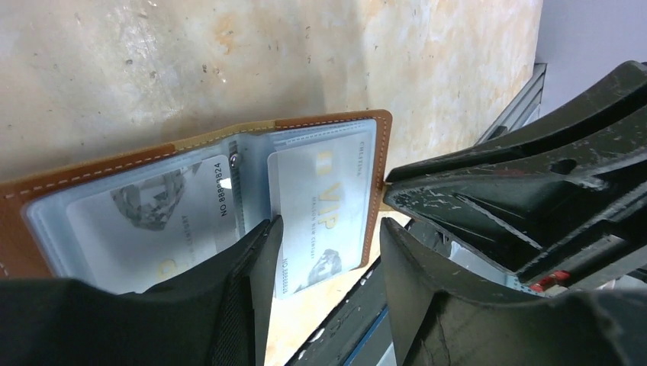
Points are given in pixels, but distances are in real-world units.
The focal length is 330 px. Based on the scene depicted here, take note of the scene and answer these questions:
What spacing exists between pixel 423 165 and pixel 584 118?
7.2cm

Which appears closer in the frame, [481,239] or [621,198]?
[621,198]

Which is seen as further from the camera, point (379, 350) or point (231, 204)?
point (379, 350)

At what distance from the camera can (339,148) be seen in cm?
15.1

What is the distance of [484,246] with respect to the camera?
176 millimetres

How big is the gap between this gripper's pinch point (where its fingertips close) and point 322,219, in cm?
1.5

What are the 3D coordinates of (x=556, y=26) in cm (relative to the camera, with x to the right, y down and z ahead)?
(36.9, -25.4, 52.7)

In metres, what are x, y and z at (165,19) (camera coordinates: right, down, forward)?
(-0.061, -0.061, 0.121)

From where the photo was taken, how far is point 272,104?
0.167 metres

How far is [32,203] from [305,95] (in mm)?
126

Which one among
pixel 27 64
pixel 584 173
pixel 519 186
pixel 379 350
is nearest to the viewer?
pixel 27 64

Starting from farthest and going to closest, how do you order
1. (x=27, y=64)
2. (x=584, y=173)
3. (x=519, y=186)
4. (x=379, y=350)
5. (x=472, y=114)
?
(x=472, y=114)
(x=379, y=350)
(x=519, y=186)
(x=584, y=173)
(x=27, y=64)

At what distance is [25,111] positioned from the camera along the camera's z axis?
0.099 meters

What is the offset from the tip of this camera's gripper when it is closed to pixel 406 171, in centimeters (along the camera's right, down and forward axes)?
(4.1, -2.5, 2.6)

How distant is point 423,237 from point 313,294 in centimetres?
16.6

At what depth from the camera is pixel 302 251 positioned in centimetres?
16.6

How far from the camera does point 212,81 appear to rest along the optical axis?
14.0 cm

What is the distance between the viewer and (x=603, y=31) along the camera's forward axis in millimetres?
496

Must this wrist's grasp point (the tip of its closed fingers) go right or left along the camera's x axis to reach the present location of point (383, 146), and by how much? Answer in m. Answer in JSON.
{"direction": "right", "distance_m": 0.028}

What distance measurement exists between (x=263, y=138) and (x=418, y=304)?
84 millimetres

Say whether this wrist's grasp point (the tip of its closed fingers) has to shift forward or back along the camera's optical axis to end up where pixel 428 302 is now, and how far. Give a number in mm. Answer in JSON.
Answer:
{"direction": "back", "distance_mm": 75}

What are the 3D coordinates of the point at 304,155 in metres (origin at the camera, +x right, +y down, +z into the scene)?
(-0.011, -0.012, 0.142)

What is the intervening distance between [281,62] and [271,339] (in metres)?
0.170

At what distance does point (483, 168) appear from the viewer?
0.156 metres

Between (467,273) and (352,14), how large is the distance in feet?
0.542

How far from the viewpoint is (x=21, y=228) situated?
0.096 metres

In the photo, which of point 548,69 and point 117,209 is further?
point 548,69
